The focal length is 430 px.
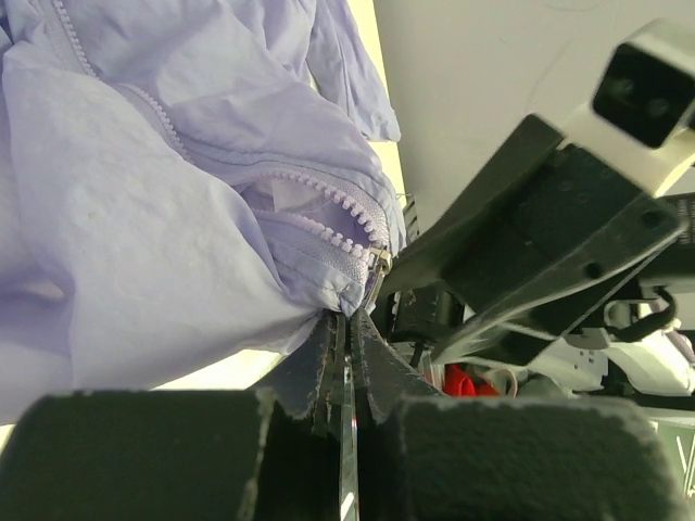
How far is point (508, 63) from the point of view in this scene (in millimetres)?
599

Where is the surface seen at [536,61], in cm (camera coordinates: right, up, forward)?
(26.2, 28.2, 58.3)

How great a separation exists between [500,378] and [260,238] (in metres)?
0.986

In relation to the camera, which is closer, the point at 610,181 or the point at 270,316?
the point at 270,316

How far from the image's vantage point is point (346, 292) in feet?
0.466

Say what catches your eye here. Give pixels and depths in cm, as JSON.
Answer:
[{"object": "zipper teeth", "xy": [327, 195], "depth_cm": 15.2}, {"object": "fabric", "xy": [164, 217], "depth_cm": 14.6}, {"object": "metal slider", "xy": [379, 262], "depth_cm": 15.1}]

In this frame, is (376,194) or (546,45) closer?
(376,194)

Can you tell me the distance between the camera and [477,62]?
61.5 centimetres

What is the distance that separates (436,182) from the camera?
0.733 m

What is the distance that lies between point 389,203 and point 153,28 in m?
0.181

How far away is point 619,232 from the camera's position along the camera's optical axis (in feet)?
0.600

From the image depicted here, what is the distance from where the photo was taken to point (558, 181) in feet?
0.681

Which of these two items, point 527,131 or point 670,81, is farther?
point 527,131

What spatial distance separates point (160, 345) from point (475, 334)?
0.121 meters

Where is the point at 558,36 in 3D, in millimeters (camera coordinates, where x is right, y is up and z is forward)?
(280, 304, 560)

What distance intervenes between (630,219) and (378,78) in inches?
16.68

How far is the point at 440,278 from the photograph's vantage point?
23.0cm

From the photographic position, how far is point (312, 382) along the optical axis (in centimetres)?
8.2
